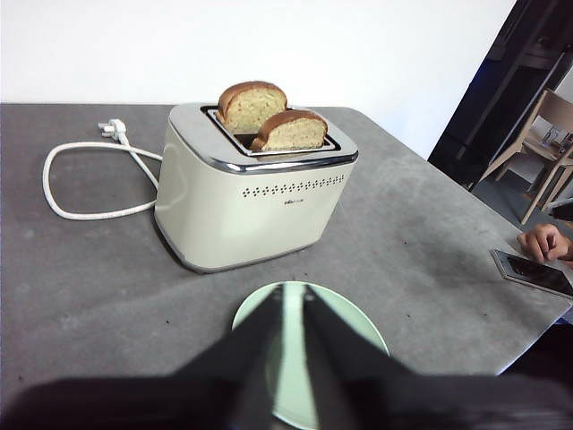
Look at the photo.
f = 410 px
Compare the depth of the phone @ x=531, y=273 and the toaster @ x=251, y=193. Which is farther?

The phone

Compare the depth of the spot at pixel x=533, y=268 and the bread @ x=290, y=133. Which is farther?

The spot at pixel x=533, y=268

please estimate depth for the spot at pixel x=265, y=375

10.2 cm

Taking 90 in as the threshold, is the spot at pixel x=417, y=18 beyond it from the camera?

Nope

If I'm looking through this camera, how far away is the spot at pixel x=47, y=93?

75.0 cm

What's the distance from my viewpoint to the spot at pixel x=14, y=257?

47.7 cm

